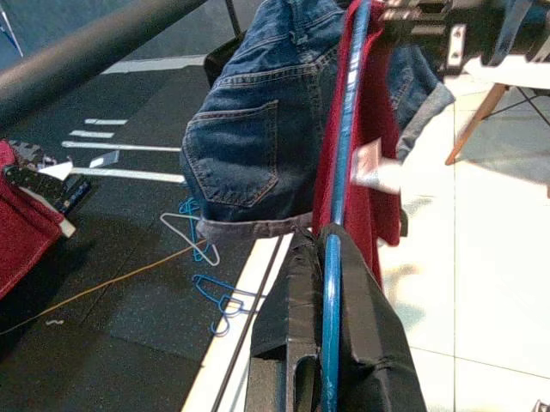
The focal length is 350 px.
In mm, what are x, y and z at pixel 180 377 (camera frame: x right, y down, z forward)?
(-259, 455, 909)

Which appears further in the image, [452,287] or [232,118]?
[452,287]

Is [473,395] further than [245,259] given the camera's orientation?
No

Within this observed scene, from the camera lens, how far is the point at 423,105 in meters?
0.50

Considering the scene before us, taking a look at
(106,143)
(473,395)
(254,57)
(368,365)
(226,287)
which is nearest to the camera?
(368,365)

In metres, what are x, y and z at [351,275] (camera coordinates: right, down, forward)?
(0.016, 0.015, 0.073)

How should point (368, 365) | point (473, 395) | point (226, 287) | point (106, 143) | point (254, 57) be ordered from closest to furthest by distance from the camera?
point (368, 365)
point (254, 57)
point (473, 395)
point (226, 287)
point (106, 143)

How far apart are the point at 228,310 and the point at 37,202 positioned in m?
0.65

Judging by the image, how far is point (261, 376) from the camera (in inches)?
2.50

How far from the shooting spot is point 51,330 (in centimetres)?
107.1

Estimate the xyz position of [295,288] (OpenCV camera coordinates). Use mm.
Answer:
(4, 18, 74)

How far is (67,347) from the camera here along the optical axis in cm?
102.4

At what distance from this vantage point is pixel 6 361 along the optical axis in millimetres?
1025

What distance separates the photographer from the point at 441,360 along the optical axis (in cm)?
85.3

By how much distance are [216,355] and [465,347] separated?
0.64 meters

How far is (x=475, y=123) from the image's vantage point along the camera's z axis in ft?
3.79

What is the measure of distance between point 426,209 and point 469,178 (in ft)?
0.69

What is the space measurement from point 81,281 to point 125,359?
1.210 feet

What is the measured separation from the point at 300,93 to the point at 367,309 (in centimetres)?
36.7

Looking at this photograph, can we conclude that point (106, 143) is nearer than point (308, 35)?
No

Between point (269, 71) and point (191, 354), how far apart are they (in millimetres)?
823

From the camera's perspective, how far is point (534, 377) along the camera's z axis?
2.639 feet

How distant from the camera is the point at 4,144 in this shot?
104.6 centimetres
